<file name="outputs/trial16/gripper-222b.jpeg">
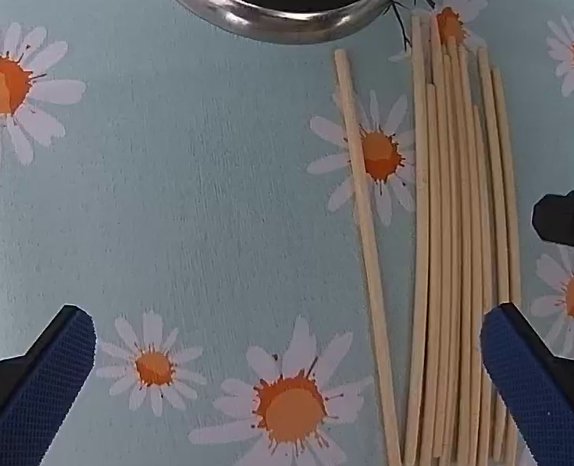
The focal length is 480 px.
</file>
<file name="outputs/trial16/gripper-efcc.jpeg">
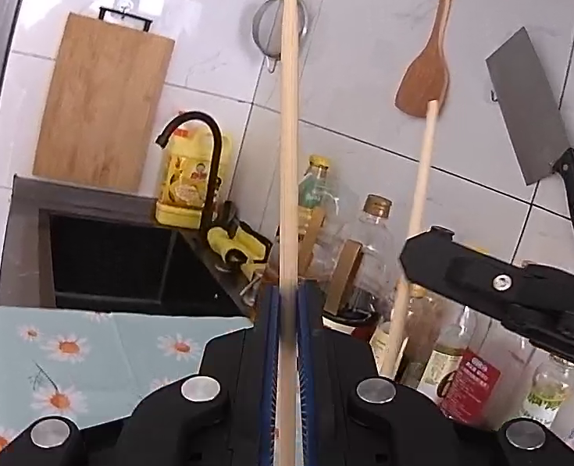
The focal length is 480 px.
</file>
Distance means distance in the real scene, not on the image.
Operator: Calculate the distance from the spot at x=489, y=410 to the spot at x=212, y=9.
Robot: 98.5 cm.
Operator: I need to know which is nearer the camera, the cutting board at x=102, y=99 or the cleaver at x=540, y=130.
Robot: The cleaver.
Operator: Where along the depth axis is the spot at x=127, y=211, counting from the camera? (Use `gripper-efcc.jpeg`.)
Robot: 107.1 cm.
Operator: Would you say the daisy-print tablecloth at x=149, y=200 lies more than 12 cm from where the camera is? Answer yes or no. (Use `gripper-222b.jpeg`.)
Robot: Yes.
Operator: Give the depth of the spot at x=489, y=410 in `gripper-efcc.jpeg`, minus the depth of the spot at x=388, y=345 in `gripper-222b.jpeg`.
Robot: 31.5 cm.
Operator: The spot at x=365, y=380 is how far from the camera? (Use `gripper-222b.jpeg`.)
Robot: 18.3 cm.
